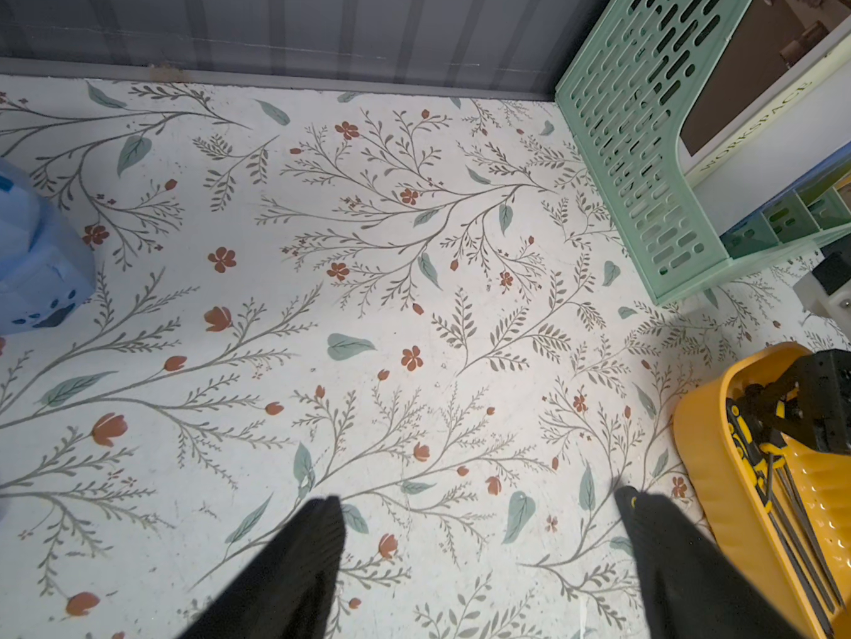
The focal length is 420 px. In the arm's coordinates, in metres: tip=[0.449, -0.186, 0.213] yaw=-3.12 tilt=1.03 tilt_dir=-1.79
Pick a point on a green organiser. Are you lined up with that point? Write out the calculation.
Green organiser: at (643, 63)
Spot straight below the gripper: (364, 527)
Gap right in the image ≈ 0.183 m
Gap up in the image ≈ 0.334 m
Image right, in the arm's axes = (cos(yaw), sin(yaw)) = (cos(-3.12), sin(-3.12)) = (-1.000, -0.022)
Image up, in the arm's axes = (-sin(yaw), cos(yaw)) = (0.022, -1.000)
Move = gap right × image right + gap up × image up = 0.183 × (-1.000, -0.022) + 0.334 × (0.022, -1.000) = (-0.176, -0.338) m
New position = tip + move = (0.449, -0.186) + (-0.176, -0.338) = (0.273, -0.524) m
Length of the move = √((-0.176)² + (-0.338)²) = 0.381 m
Lined up (within 0.02 m)? 0.381 ≥ 0.02, so no
